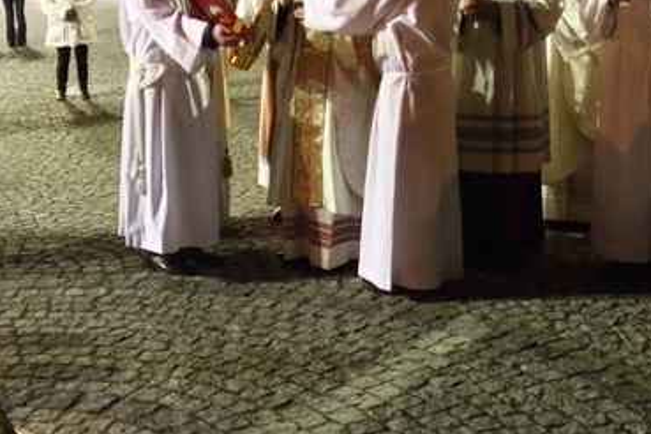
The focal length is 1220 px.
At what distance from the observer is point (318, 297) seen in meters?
6.52

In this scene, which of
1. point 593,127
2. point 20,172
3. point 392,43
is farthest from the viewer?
point 20,172

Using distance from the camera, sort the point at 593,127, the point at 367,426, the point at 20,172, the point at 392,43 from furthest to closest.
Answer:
the point at 20,172 → the point at 593,127 → the point at 392,43 → the point at 367,426

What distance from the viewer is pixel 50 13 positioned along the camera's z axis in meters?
13.6

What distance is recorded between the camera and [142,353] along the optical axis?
5.72 m

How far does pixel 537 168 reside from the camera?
718 centimetres

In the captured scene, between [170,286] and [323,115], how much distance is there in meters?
1.27

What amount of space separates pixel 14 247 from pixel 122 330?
1.75 metres

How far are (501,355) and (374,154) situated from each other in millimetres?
1307

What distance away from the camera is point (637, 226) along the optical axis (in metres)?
6.73

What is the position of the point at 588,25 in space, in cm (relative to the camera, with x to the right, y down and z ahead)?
(142, -104, 664)

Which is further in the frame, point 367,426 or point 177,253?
point 177,253

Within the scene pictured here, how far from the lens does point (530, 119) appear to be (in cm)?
706

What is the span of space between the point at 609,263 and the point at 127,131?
2.82 metres

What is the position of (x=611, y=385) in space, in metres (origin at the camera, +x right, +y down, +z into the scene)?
(1.22, 0.72, 5.35)

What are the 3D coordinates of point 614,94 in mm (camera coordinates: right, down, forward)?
(1576, -672, 6719)

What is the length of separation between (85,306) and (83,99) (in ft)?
23.8

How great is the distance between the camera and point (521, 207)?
7.11 metres

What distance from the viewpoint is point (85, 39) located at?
1328 centimetres

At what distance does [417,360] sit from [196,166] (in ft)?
6.34

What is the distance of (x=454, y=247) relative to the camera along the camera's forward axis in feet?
21.8

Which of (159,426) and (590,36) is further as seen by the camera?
(590,36)

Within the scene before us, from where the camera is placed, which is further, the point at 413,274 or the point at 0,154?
the point at 0,154
